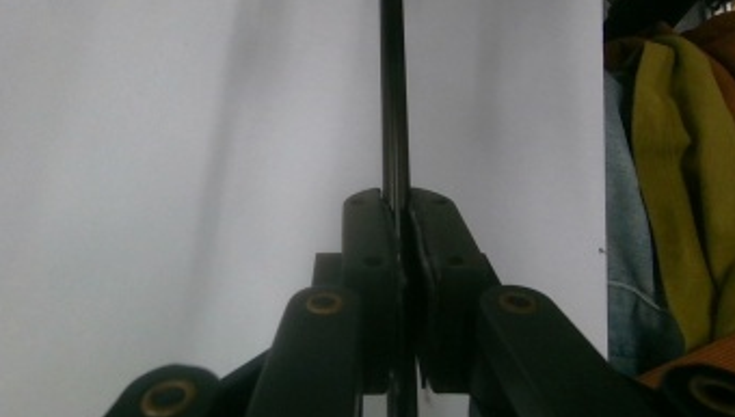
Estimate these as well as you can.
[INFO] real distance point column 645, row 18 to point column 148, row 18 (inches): 17.1
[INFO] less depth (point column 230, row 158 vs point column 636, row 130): point column 230, row 158
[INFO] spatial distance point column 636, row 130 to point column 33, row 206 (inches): 11.5
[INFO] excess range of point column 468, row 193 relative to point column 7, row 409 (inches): 2.1
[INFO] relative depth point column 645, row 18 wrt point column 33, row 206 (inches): 11.1
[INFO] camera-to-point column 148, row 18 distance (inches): 7.0
